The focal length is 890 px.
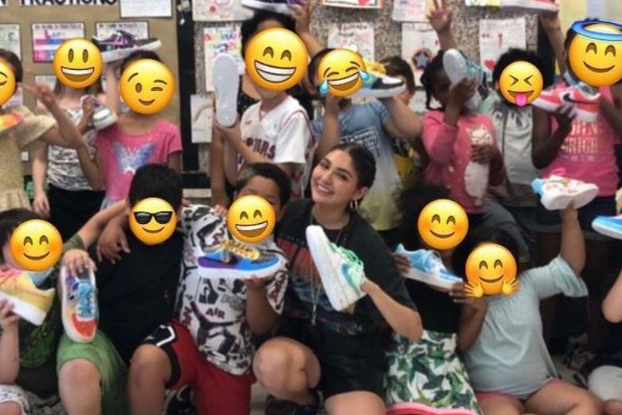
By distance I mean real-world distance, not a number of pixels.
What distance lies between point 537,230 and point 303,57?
1.40 m

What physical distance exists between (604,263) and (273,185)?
1558 millimetres

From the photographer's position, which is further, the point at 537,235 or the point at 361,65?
the point at 537,235

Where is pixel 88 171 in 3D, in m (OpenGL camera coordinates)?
(-0.70, 0.11, -2.74)

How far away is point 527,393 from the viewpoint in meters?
2.72

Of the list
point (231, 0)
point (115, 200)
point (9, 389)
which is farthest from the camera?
point (231, 0)

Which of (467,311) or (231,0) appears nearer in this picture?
(467,311)

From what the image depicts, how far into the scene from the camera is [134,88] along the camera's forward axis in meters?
2.51

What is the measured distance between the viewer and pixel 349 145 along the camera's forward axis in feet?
8.06

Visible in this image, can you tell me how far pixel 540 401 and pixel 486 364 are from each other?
190 mm

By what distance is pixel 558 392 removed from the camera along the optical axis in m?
2.67

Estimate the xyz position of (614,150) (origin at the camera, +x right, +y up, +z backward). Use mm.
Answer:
(1083, 200, -3276)

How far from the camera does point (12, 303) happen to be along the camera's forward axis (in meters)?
2.13

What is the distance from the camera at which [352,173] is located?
243 centimetres

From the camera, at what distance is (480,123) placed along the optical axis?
9.72 ft

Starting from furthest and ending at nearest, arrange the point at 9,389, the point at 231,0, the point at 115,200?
1. the point at 231,0
2. the point at 115,200
3. the point at 9,389

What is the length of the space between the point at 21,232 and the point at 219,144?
0.80 metres

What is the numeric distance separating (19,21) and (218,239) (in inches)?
56.5

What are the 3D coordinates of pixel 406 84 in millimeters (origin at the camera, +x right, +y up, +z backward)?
(333, 432, -3170)

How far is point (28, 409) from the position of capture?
2324 mm

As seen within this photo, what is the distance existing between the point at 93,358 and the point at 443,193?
1.17 meters

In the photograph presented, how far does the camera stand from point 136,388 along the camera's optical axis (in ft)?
7.90

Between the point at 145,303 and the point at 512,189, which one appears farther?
the point at 512,189
